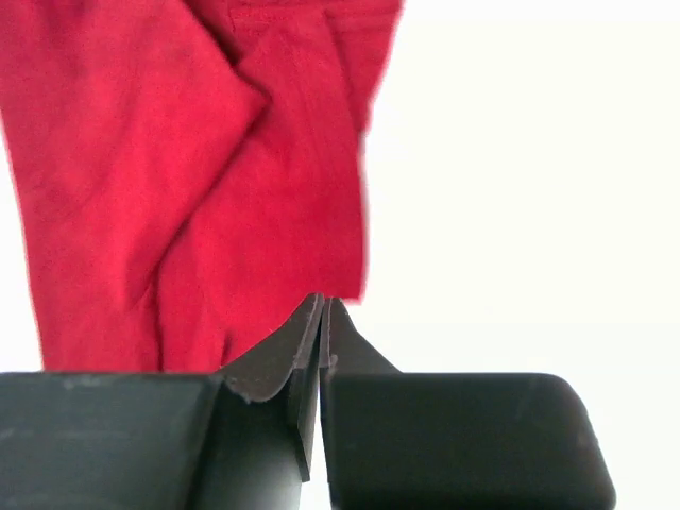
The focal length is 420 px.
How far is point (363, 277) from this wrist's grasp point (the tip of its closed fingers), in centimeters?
14.9

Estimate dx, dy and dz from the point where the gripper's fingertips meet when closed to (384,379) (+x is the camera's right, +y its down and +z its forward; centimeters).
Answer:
(1.0, -0.7, -11.5)

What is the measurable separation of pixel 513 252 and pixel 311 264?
137 millimetres

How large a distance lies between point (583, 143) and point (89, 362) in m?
0.42

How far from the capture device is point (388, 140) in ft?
0.83

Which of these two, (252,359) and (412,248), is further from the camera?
(412,248)

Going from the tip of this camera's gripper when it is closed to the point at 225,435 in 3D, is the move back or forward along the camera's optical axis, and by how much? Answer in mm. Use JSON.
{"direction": "back", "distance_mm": 111}

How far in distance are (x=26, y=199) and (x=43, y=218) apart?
0.02 meters

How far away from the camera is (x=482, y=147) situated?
24.8cm

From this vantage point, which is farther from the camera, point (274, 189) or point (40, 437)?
point (274, 189)

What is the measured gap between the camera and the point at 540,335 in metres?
0.30

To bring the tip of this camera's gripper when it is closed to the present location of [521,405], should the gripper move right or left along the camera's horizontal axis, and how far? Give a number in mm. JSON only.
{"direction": "right", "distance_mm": 21}

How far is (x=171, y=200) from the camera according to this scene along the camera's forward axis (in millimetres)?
284

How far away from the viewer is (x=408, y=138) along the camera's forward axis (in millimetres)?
251

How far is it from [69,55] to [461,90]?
239 mm

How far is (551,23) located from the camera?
21.6cm

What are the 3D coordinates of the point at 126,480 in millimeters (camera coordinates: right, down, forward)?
(-15, 16, 30)

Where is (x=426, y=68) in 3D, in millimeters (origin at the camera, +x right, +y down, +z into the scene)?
(49, -109, 233)

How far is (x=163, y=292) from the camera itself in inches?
12.64

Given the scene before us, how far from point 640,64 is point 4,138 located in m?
0.40

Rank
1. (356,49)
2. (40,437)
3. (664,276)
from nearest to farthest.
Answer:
(40,437)
(356,49)
(664,276)

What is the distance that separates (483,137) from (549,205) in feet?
0.20

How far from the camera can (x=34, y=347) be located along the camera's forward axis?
1.221 ft

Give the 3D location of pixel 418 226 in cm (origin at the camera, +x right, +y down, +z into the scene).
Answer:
(5.1, -2.3, 27.5)

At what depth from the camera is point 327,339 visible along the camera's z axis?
101 millimetres

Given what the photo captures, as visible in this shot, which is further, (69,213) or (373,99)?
(69,213)

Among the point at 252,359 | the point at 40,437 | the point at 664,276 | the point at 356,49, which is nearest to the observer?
the point at 40,437
